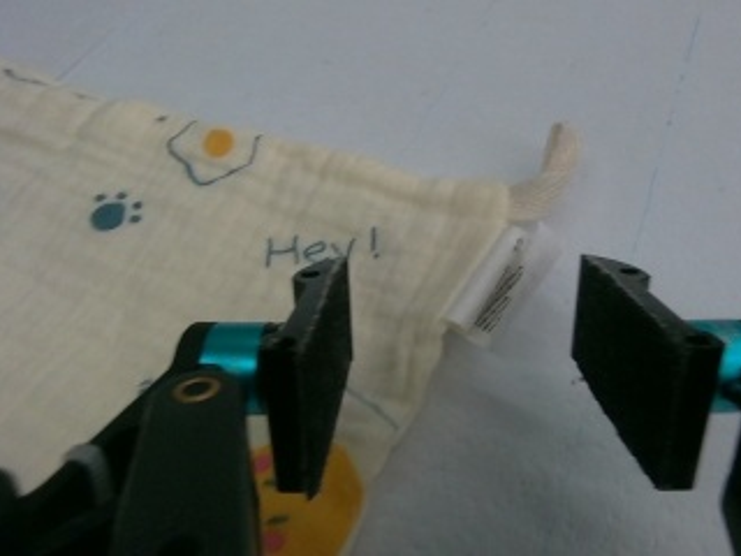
Prompt: If I'm looking through this camera, how far away is the cloth at (128, 221)?
a) 0.091 m b) 0.150 m
Response: b

Prompt: From this photo, how wide is the small white label at (522, 255)?
a) 0.029 m b) 0.015 m
Response: b

Prompt: Quick check: how far is the cloth at (128, 221) from the small white label at (522, 255)?
a) 0.116 m b) 0.065 m
Response: a

